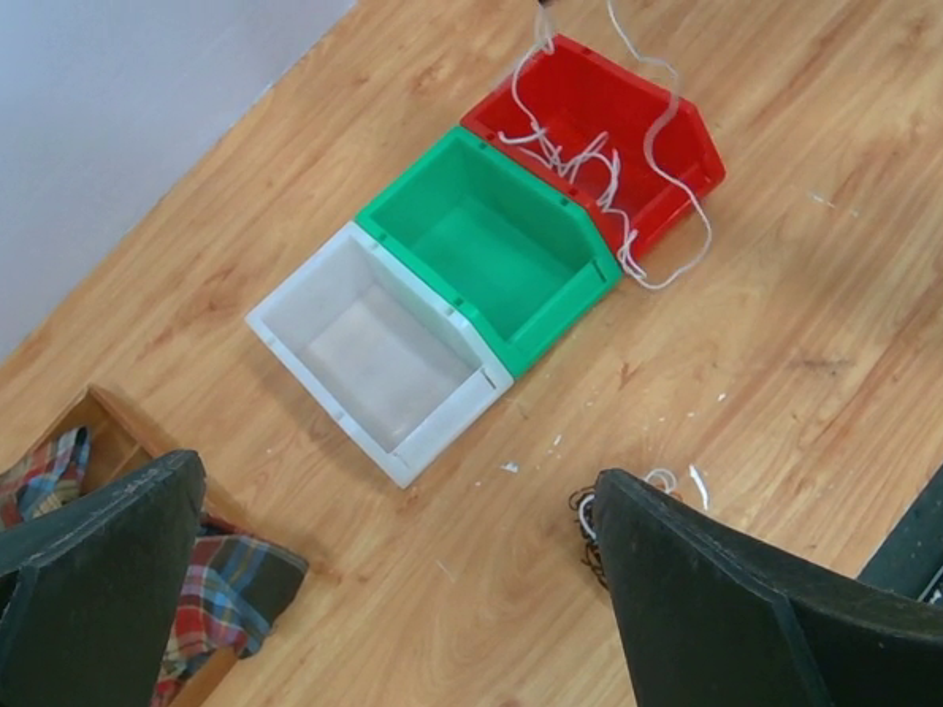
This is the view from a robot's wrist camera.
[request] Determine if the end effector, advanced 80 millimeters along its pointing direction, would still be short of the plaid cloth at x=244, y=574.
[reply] yes
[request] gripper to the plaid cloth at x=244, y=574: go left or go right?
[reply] left
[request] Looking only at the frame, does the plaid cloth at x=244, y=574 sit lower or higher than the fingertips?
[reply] lower
